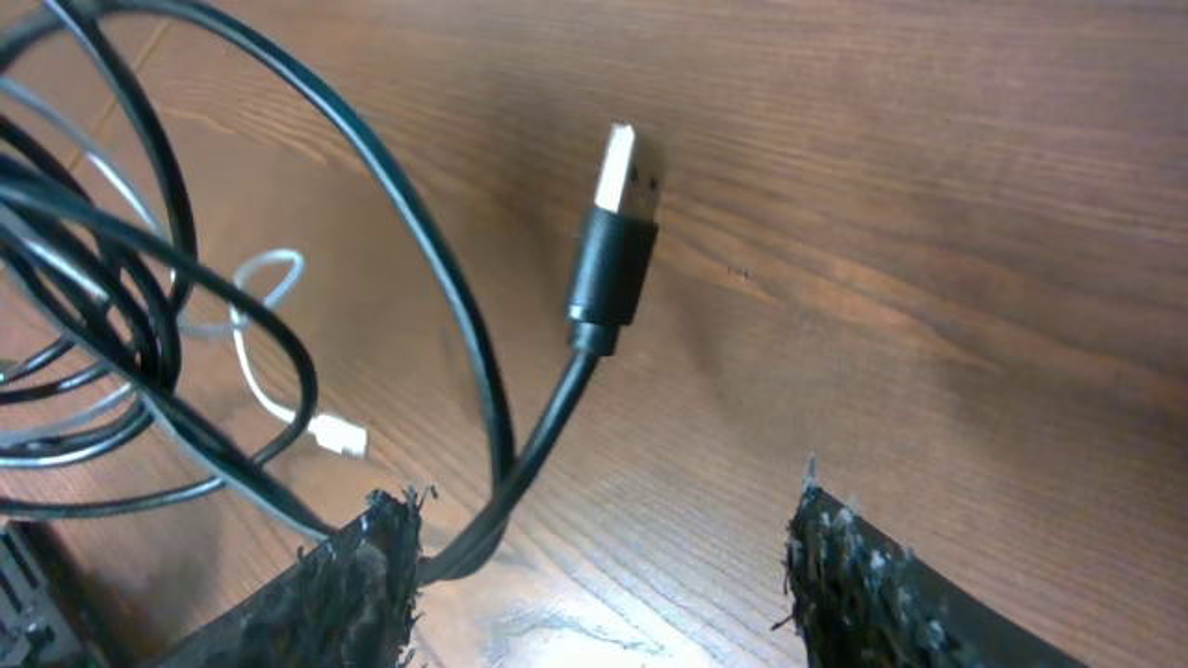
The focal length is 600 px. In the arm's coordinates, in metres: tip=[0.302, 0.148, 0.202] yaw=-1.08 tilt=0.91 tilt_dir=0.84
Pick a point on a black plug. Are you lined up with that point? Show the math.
Black plug: at (620, 231)
Where the gripper would land, going straight down: (776, 579)
Offset right in the image ≈ -0.004 m
Offset up in the image ≈ 0.077 m
Image right, in the arm's axes = (cos(yaw), sin(yaw)) = (cos(-1.08), sin(-1.08)) = (0.471, -0.882)
Image up, in the arm's axes = (-sin(yaw), cos(yaw)) = (0.882, 0.471)
Move = offset right * image right + offset up * image up = -0.004 * (0.471, -0.882) + 0.077 * (0.882, 0.471) = (0.066, 0.040) m
Goal = tip + move = (0.302, 0.148) + (0.066, 0.040) = (0.368, 0.188) m
Distance to move = sqrt(0.066^2 + 0.040^2) = 0.077 m
Lined up (within 0.02 m)? 0.077 >= 0.02, so no
